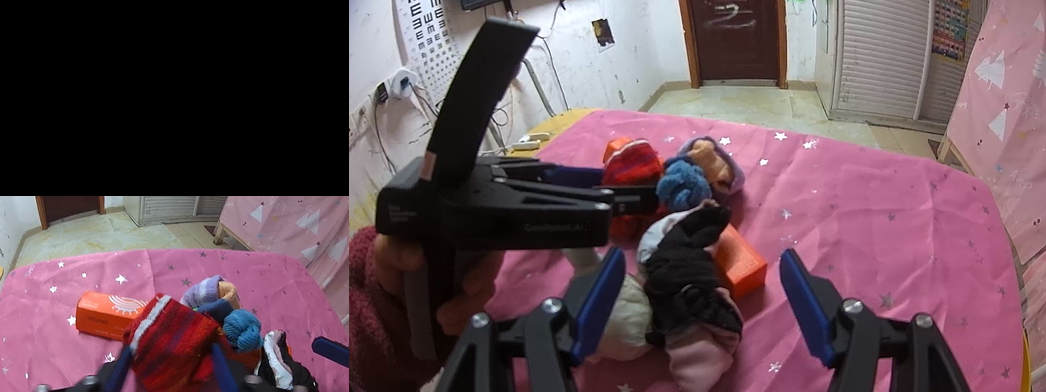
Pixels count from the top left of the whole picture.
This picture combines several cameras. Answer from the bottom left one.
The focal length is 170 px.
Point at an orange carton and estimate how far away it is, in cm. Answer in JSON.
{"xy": [106, 314], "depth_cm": 13.4}
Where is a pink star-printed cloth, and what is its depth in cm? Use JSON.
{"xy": [45, 337], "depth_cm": 12.9}
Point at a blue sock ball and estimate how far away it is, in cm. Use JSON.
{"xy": [243, 329], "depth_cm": 10.8}
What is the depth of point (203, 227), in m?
1.975
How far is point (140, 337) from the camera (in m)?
0.106
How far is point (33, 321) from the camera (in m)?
0.135
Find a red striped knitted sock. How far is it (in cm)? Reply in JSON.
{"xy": [172, 345], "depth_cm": 10.4}
